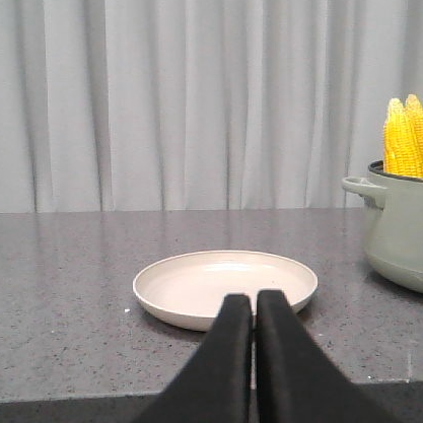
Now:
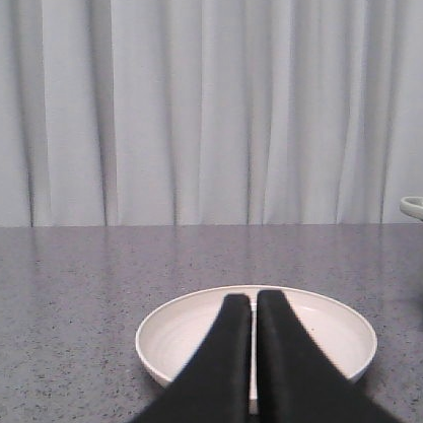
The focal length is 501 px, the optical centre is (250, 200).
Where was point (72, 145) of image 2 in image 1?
[71, 140]
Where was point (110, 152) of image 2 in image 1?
[104, 146]
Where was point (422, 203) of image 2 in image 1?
[359, 181]
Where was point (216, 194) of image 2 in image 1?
[199, 182]
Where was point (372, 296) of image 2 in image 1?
[325, 260]
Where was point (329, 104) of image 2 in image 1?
[297, 103]
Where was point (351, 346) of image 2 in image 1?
[300, 290]
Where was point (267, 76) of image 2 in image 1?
[242, 79]
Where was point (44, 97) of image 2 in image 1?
[46, 98]
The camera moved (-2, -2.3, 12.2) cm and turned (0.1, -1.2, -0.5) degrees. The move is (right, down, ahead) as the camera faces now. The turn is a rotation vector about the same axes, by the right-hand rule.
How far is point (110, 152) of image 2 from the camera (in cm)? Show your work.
In image 1: (104, 146)
Lens distortion: small
Corrected for the turn = (104, 146) rotated by (-0.1, 1.2, 0.5) degrees = (116, 146)
Shift in x = 116 - 110 = 6 px, too small to triangulate
Estimated depth ~ 86.5 cm
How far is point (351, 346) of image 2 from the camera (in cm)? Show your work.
In image 1: (300, 290)
Lens distortion: small
Corrected for the turn = (300, 290) rotated by (-0.1, 1.2, 0.5) degrees = (310, 292)
Shift in y = 292 - 346 = -54 px
Pixels from centre = 292 - 200 = 92 px
Depth = (focal length * move down - pixels from centre * move ahead) / shift = (501 * (-2.3) - 92 * 12.2) / (-54) = (-1152.3 - 1122.4) / (-54) = -2274.7 / (-54) = 42.1 cm
